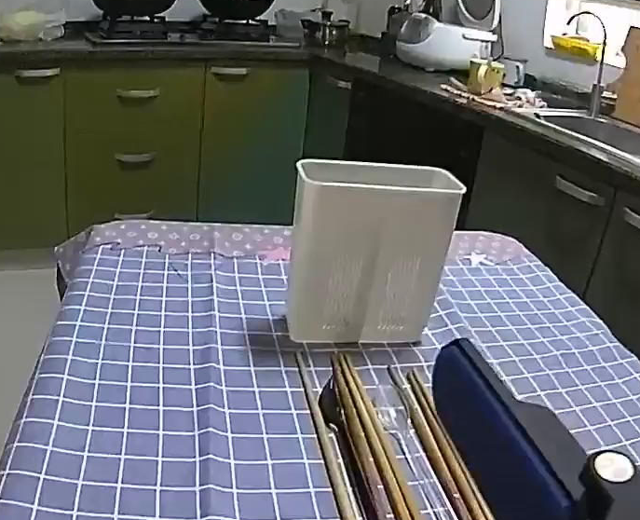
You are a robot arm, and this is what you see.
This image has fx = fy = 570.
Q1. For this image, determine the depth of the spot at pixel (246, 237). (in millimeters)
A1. 727 millimeters

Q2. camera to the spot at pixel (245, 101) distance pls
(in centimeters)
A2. 194.8 centimeters

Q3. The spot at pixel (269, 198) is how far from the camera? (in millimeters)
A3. 2206 millimeters

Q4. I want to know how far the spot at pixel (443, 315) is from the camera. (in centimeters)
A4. 61.3 centimeters

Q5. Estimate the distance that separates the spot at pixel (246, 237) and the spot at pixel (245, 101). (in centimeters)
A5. 134.0 centimeters

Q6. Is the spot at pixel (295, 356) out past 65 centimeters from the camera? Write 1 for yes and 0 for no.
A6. 0

